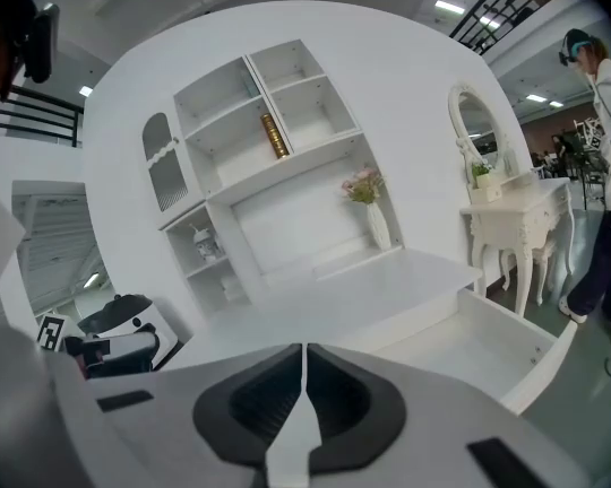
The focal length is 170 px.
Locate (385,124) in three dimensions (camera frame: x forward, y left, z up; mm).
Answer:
(820, -445, 679)

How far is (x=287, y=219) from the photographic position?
89.2 centimetres

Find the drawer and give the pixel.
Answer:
[505, 350]

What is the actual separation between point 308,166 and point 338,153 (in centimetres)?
15.7

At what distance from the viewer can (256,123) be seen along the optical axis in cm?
75.6

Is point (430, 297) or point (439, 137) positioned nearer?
point (430, 297)

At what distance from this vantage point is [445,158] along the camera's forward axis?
0.834 meters

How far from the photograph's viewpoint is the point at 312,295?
60.3cm

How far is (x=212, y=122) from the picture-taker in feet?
2.002

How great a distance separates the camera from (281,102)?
0.667 metres

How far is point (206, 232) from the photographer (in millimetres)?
704

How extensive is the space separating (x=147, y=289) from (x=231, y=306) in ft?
2.633

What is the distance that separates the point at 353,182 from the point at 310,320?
556mm

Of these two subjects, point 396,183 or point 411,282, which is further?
point 396,183

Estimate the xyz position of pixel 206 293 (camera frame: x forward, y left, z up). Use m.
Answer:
(0.785, 0.514, -0.248)

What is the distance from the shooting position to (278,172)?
722 millimetres

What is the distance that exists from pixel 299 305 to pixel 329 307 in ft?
0.430

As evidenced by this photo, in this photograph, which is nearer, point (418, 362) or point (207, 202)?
point (418, 362)
